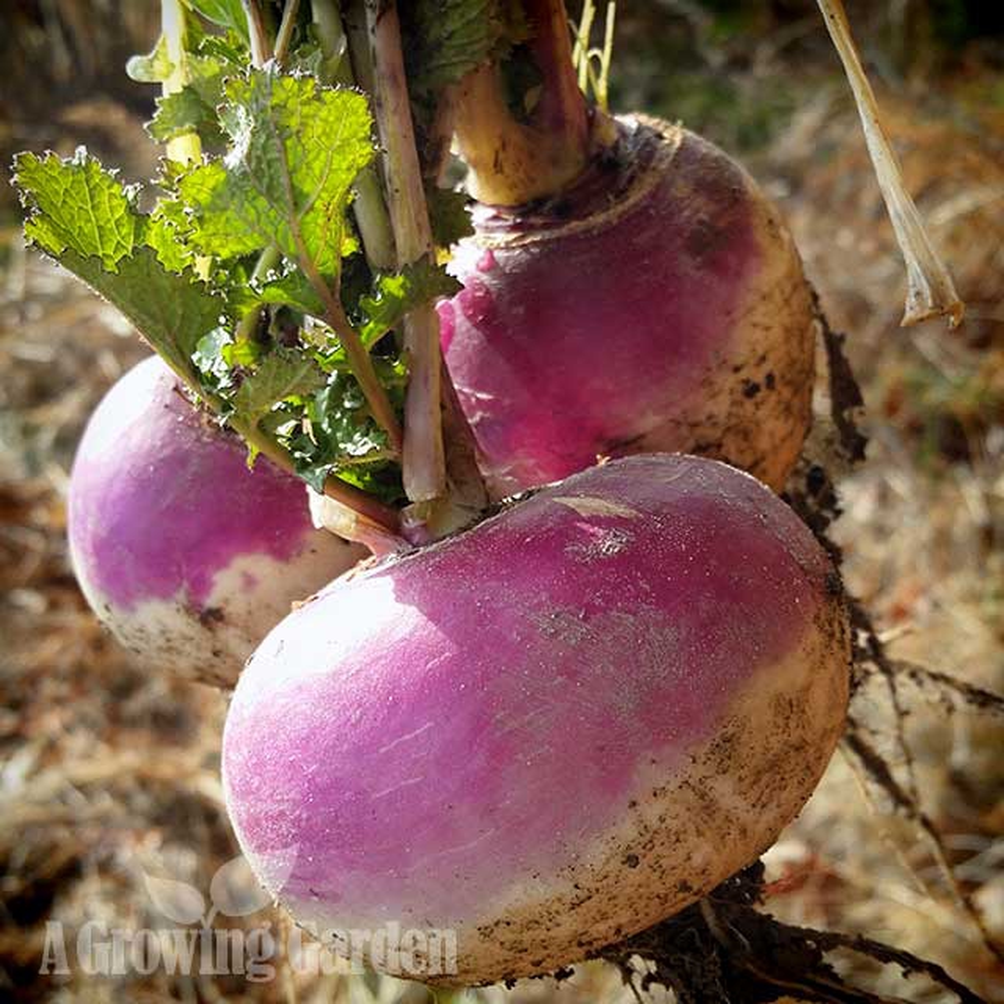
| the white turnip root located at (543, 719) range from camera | 0.27 m |
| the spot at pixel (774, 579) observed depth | 0.29 m |
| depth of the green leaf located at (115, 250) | 0.28 m |
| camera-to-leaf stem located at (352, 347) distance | 0.29 m |
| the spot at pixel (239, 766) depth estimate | 0.30 m |
